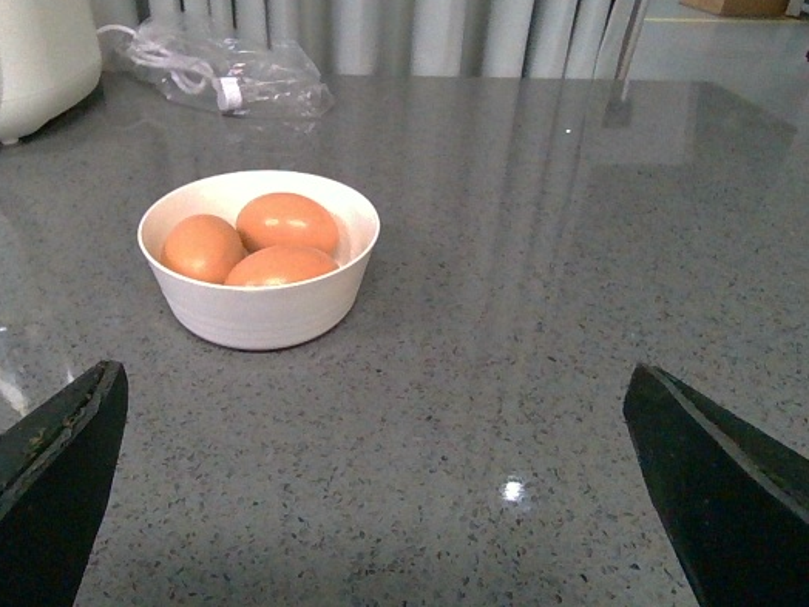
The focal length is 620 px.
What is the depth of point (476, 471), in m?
0.234
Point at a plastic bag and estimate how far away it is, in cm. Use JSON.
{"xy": [203, 70], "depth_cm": 60.8}
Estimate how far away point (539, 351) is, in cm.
29.4
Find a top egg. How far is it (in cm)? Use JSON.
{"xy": [275, 220], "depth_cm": 32.4}
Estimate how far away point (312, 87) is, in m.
0.587
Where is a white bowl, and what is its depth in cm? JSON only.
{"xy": [275, 317], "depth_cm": 27.0}
